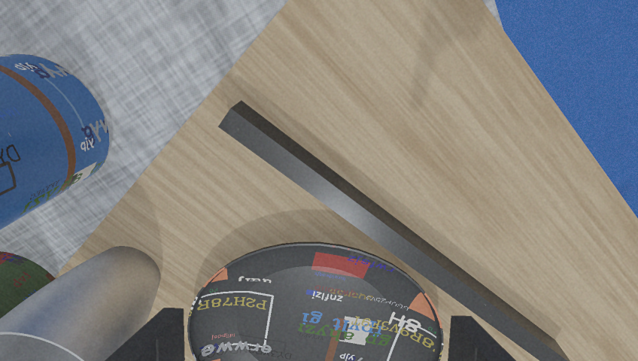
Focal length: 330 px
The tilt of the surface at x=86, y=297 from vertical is 6 degrees.
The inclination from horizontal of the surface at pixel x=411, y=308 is 22 degrees.
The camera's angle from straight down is 25 degrees.
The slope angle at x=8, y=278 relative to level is 82 degrees.
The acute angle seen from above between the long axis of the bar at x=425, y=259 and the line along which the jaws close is 37 degrees.
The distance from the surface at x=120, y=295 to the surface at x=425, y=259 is 15.7 cm.
